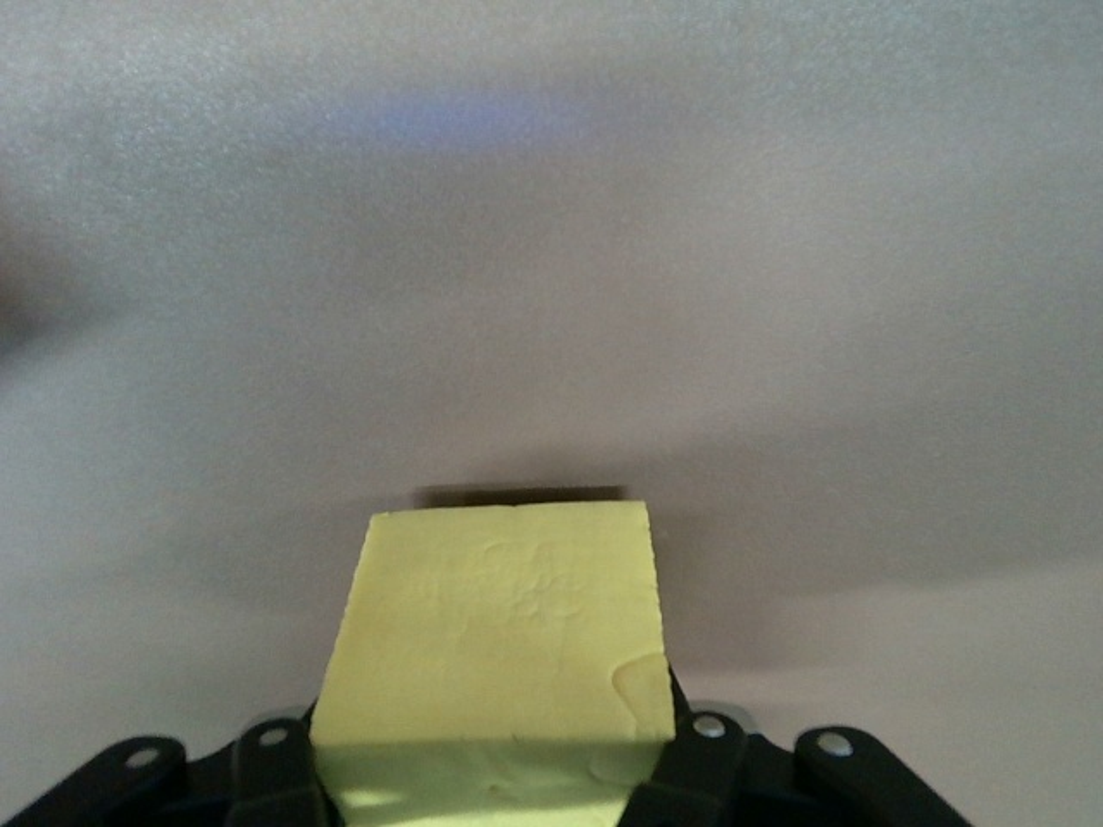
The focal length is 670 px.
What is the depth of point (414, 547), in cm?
14.1
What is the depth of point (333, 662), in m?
0.120
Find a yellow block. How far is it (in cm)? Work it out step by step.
Location: (495, 690)
Opposite edges: (330, 664), (666, 664)
Size in the image = 666 - 330 = 336 px
Actual size ≈ 6.0 cm
Depth = focal length · actual size / size in the image = 670 · 6.0 / 336 = 12.0 cm
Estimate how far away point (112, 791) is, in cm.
9.6
